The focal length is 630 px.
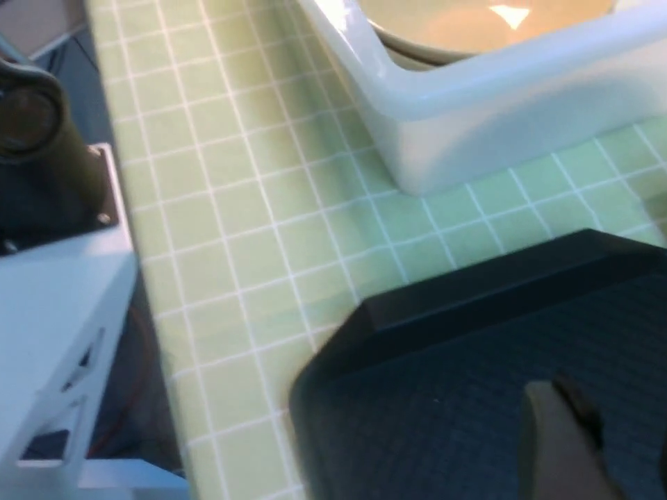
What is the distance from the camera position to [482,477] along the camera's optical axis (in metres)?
0.37

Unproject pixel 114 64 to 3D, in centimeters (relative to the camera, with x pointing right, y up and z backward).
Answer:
(-19.1, 16.2, -57.5)

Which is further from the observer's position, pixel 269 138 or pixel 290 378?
pixel 269 138

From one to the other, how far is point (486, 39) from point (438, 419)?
1.039 feet

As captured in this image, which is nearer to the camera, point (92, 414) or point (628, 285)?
point (628, 285)

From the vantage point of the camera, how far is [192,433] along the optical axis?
1.332 feet

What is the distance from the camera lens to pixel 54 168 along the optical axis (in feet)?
1.44

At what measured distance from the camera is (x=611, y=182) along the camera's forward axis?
1.534 feet

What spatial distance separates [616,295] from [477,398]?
0.12 metres

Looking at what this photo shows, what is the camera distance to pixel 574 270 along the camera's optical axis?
407mm

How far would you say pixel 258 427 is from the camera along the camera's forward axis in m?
0.40

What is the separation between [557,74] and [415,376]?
0.674 ft

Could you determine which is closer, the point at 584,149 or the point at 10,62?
the point at 10,62

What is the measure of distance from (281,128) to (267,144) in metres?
0.02

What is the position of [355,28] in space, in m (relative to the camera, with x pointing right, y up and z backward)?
(0.013, 0.131, -0.375)

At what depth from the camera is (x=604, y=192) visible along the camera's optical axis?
1.522ft

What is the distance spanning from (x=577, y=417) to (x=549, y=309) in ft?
1.13

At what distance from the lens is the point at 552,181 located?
0.47 m

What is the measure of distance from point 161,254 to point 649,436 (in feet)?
1.16

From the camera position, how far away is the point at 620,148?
482mm

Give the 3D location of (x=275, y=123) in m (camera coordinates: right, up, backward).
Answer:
(-0.047, 0.104, -0.527)
